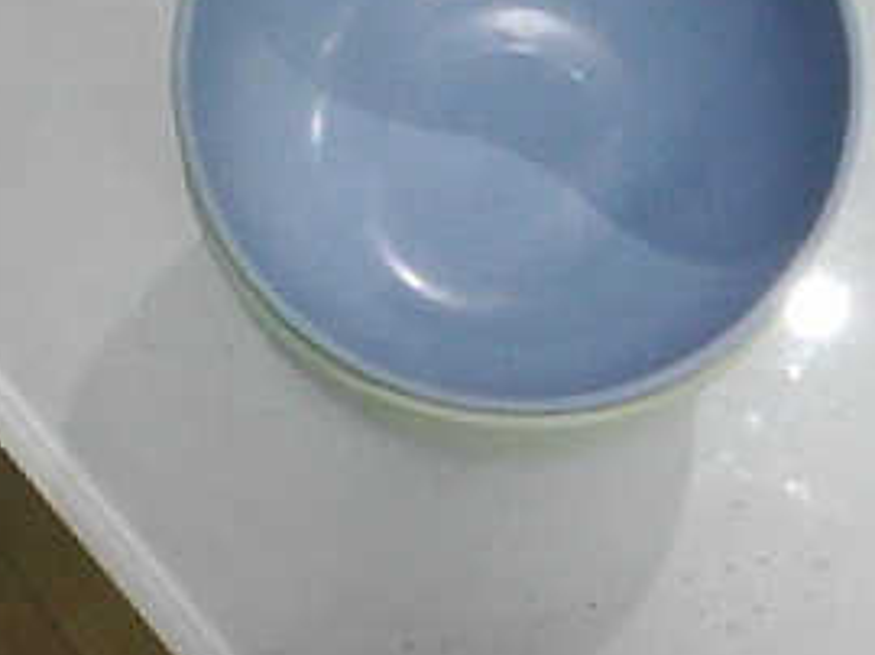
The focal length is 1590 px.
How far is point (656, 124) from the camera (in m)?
0.362
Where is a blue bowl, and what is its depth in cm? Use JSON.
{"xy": [516, 56], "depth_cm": 36.7}
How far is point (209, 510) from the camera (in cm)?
35.6
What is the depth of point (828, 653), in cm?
35.3
